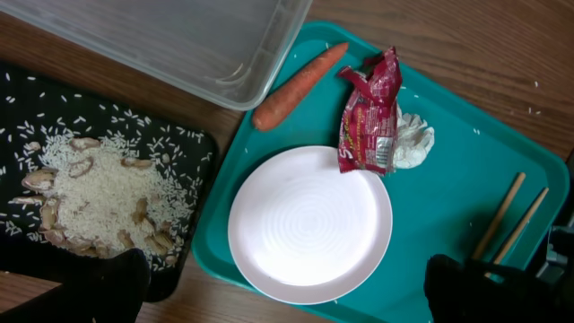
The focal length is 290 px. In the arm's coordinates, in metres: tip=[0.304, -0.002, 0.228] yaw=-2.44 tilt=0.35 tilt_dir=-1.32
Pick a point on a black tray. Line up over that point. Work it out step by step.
Black tray: pixel (30, 258)
Going straight down, the gripper lands at: (254, 162)
Offset right in the image ≈ -0.229 m
Offset up in the image ≈ -0.096 m
Image right, in the arm's axes = (cos(yaw), sin(yaw)) = (cos(-2.44), sin(-2.44)) = (-0.764, -0.645)
Image up, in the arm's axes = (-sin(yaw), cos(yaw)) = (0.645, -0.764)
Move = offset right × image right + offset up × image up = -0.229 × (-0.764, -0.645) + (-0.096) × (0.645, -0.764) = (0.113, 0.221) m
Target = tip + move = (0.304, -0.002) + (0.113, 0.221) = (0.417, 0.219) m
Distance to move = √(0.113² + 0.221²) = 0.248 m
Lined up before moving (within 0.02 m)? 0.248 ≥ 0.02, so no
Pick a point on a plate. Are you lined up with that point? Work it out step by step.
Plate: pixel (311, 215)
Going straight down, the gripper lands at: (254, 162)
Offset right in the image ≈ 0.065 m
Offset up in the image ≈ -0.061 m
Image right, in the arm's axes = (cos(yaw), sin(yaw)) = (cos(-2.44), sin(-2.44)) = (-0.764, -0.645)
Image up, in the arm's axes = (-sin(yaw), cos(yaw)) = (0.645, -0.764)
Move = offset right × image right + offset up × image up = 0.065 × (-0.764, -0.645) + (-0.061) × (0.645, -0.764) = (-0.089, 0.005) m
Target = tip + move = (0.304, -0.002) + (-0.089, 0.005) = (0.215, 0.003) m
Distance to move = √((-0.089)² + 0.005²) = 0.089 m
Lined up (within 0.02 m)? 0.089 ≥ 0.02, so no
